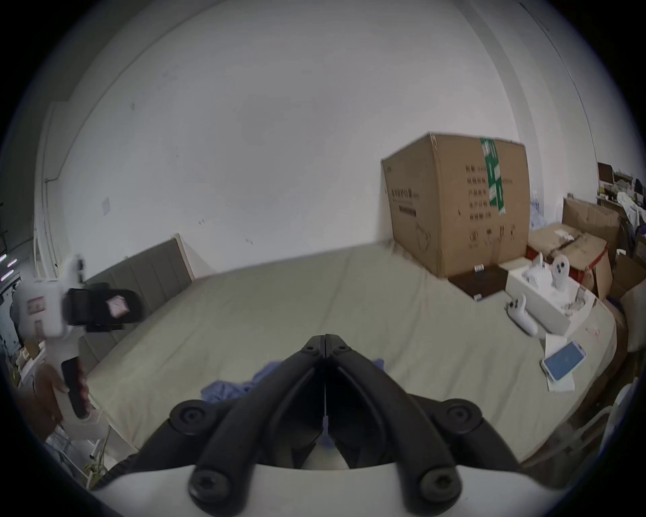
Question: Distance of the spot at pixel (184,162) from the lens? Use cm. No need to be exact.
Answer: roughly 103 cm

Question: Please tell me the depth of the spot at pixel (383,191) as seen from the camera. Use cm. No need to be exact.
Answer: roughly 110 cm

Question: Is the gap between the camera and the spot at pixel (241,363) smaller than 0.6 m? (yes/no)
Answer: yes

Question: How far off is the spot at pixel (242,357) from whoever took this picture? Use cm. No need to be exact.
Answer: roughly 44 cm

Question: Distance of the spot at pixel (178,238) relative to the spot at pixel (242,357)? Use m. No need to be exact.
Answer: roughly 1.24 m

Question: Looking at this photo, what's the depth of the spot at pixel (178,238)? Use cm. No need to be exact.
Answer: roughly 119 cm

